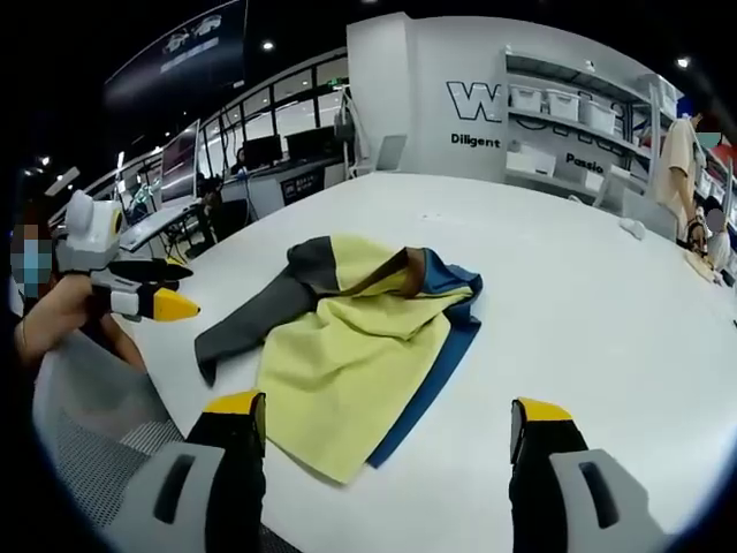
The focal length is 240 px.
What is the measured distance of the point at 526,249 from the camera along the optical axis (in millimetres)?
405

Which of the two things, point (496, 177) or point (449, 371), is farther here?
point (496, 177)

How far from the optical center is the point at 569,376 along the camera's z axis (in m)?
0.184

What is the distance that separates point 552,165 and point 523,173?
1.438ft

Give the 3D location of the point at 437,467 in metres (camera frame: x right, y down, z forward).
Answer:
(0.042, 0.133, 0.141)

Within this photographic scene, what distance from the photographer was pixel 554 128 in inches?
62.43

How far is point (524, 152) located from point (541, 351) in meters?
2.205

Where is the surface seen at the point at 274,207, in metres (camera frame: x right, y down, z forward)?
(-1.003, -0.758, 2.054)

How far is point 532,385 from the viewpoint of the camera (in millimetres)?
186

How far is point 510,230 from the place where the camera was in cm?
47.6

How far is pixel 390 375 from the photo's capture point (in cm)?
21.5

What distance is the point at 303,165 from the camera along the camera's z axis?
205.6 cm

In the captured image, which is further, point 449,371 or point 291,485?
point 449,371

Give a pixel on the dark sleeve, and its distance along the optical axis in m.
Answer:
(248, 323), 0.268 m

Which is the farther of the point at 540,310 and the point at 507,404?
the point at 540,310

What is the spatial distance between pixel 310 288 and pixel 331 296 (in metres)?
0.033

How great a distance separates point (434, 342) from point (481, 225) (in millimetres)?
382

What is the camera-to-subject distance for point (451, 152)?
2.256 meters

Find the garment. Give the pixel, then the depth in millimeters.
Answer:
[346,346], 231 millimeters
